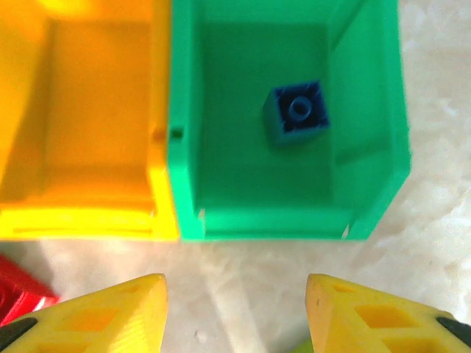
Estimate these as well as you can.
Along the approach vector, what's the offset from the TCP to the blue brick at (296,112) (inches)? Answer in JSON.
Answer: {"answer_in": 4.7}
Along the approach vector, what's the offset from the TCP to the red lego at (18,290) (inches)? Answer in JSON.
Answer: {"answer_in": 2.8}
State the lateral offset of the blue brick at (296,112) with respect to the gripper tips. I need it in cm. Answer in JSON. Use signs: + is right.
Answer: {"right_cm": 4.0}
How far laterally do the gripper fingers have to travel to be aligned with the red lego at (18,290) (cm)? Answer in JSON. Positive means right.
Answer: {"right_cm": -14.5}
